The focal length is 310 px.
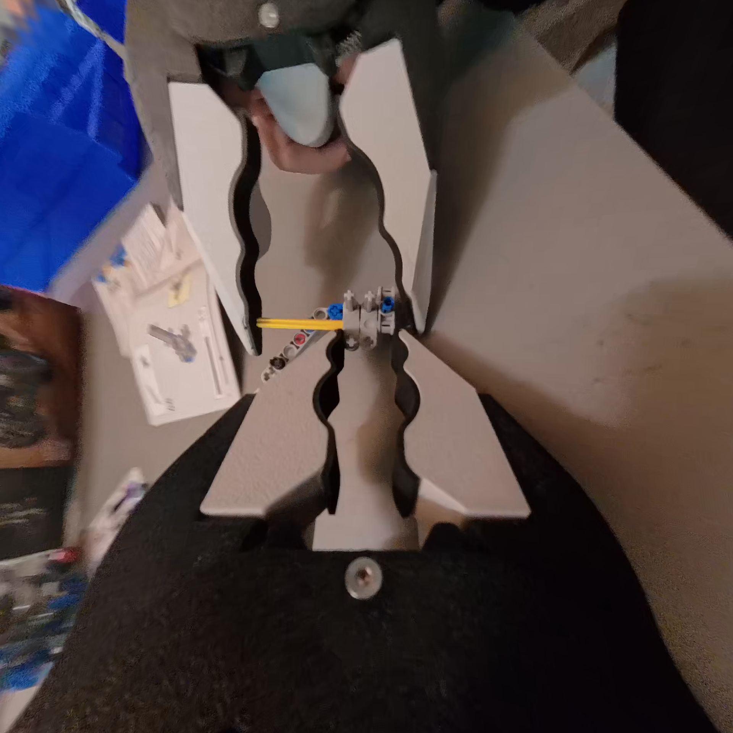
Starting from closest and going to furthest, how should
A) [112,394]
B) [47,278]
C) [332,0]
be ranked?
[332,0] → [112,394] → [47,278]

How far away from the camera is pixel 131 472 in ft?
0.81

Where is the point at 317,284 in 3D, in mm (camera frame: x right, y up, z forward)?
(-30, 50, 190)

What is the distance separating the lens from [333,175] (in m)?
0.20

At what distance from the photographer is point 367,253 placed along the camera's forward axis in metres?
0.18

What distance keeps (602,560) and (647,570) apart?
0.06 metres

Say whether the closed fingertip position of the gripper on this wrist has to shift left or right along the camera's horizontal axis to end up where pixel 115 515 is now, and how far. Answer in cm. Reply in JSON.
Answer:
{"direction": "left", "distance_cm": 20.0}

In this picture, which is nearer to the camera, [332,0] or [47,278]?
[332,0]

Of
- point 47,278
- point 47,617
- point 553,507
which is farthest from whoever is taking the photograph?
point 47,278

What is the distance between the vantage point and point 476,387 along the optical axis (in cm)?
13.1

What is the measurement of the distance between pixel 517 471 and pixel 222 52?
16.6 centimetres

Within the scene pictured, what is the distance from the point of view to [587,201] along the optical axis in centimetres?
12.6

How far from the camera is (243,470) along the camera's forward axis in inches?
2.83

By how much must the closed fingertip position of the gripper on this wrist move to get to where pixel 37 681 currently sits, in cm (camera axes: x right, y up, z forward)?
(-20.7, -21.3, 4.1)

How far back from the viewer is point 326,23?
9.8 centimetres

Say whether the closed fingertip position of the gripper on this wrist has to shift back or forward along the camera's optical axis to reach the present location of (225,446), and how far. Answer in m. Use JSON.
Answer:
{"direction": "back", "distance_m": 0.075}

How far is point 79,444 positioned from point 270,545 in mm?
356

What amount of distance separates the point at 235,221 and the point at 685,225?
165mm

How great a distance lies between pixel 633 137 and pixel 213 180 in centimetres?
17.5

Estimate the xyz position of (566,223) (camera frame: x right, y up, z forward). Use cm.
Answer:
(8.3, 6.0, 12.8)

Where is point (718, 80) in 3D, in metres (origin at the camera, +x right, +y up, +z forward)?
(0.134, 0.109, 0.117)

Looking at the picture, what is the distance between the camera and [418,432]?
0.08 metres

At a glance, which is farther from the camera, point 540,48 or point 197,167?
point 540,48

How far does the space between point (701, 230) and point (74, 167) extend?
1.671 ft

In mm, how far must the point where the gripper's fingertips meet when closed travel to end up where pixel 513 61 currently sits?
160

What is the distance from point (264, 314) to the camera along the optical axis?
0.21 metres
